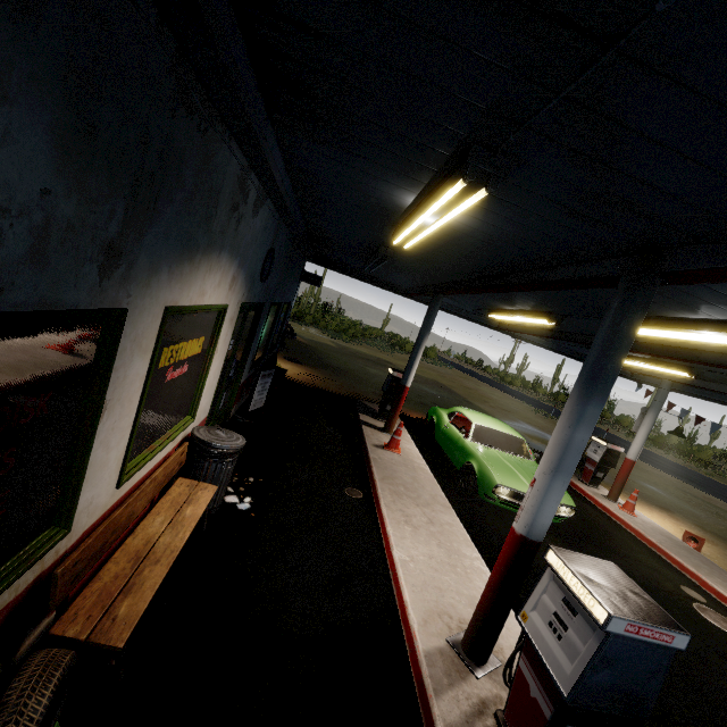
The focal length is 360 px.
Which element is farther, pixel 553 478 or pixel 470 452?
pixel 470 452

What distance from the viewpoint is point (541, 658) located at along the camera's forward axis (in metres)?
2.69

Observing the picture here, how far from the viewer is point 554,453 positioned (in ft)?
10.7

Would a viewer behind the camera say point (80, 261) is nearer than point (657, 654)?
Yes

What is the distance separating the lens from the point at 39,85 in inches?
49.6

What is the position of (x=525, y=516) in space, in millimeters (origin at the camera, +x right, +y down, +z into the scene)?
(1490, 1406, 3346)

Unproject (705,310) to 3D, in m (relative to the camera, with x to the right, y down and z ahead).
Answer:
(3.86, -0.59, 4.09)

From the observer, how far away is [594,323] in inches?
279

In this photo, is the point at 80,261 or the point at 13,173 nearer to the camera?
the point at 13,173

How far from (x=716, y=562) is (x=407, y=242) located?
11379 mm

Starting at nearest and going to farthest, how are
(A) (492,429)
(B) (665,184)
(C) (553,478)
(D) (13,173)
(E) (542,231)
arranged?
(D) (13,173), (B) (665,184), (C) (553,478), (E) (542,231), (A) (492,429)

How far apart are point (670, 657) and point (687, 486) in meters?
21.8

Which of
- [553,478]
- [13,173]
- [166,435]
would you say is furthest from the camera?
[166,435]

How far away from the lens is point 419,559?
15.8ft

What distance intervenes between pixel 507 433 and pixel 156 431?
783cm

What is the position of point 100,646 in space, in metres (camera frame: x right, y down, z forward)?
(-1.68, 1.81, 2.32)

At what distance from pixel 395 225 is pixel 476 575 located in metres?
4.93

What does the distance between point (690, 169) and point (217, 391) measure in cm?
605

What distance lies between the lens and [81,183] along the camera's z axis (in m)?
1.59

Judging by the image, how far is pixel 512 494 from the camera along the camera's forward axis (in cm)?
705

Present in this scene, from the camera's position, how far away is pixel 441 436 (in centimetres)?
979

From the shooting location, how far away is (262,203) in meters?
4.62

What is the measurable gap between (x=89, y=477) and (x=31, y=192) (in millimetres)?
1954
